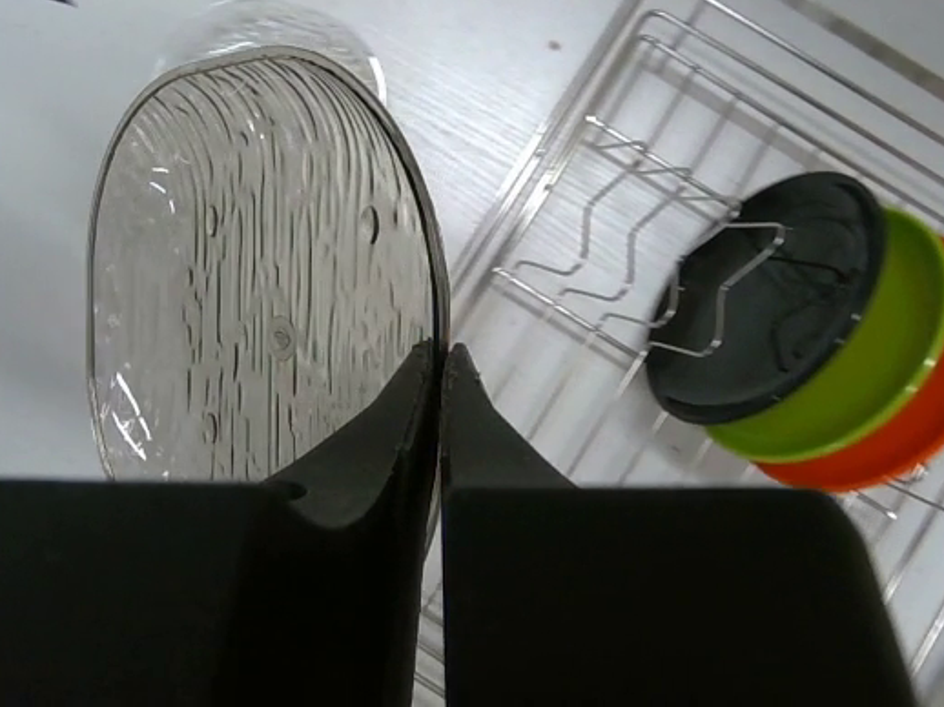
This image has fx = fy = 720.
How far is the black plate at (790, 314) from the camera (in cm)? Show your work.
Actual size: about 14.4 cm
Edge pixels: (658, 401), (874, 199)
Apparent size = sqrt((874 - 658)^2 + (401 - 199)^2) = 296 px
Depth = focal length * actual size / apparent size = 720 * 14.4 / 296 = 35.0 cm
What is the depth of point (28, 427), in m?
0.45
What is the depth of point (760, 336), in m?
0.35
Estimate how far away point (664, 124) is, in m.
0.46
